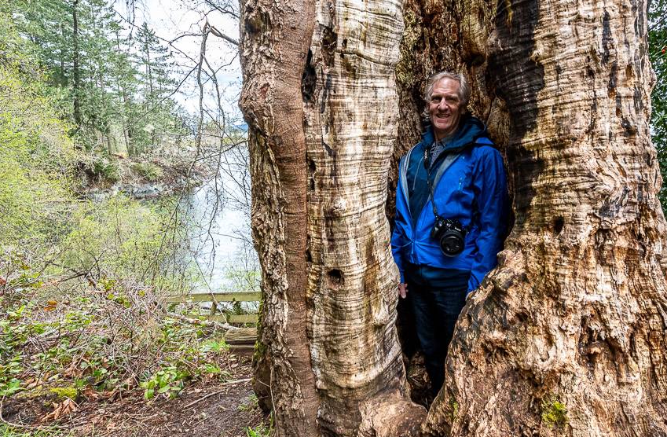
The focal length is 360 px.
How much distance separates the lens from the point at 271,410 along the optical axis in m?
2.45

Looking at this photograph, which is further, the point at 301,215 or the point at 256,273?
the point at 256,273

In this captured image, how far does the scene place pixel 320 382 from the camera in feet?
6.83

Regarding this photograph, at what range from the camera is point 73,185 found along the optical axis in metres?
13.2

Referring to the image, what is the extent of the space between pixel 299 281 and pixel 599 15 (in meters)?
1.93

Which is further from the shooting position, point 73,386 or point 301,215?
point 73,386

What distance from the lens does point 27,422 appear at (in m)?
3.27

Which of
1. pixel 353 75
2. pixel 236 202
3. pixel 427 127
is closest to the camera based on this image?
pixel 353 75

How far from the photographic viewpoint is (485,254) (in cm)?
204

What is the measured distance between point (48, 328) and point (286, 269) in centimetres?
342

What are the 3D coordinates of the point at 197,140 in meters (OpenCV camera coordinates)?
(-1.19, -0.70, 3.34)

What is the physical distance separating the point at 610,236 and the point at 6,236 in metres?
12.1

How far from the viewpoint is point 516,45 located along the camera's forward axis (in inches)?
65.8

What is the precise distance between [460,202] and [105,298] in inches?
163

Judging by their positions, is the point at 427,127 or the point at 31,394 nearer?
the point at 427,127

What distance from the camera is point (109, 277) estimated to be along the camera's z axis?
5170 millimetres

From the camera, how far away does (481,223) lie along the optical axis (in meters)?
2.11

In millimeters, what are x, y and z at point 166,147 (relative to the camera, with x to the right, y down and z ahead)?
(-2029, -876, 4632)

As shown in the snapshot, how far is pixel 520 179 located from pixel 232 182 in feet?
10.7

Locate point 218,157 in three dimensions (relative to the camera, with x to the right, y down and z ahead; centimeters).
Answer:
(-116, -62, 380)

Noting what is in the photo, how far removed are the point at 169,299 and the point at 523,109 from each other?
5629mm

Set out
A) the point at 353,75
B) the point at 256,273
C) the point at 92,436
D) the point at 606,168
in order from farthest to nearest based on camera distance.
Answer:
the point at 256,273, the point at 92,436, the point at 353,75, the point at 606,168

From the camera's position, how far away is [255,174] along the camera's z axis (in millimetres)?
2110
